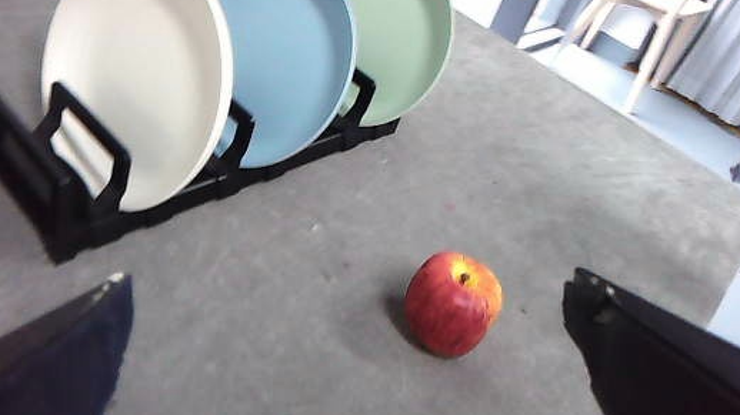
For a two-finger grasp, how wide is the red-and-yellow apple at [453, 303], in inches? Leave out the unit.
2.7
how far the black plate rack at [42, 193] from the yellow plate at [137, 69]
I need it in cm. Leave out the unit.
12.7
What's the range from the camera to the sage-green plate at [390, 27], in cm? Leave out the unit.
70.1
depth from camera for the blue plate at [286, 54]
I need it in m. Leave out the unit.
0.589
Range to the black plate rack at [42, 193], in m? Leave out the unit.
0.465
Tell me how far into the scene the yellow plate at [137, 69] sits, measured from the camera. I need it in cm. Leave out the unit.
53.0
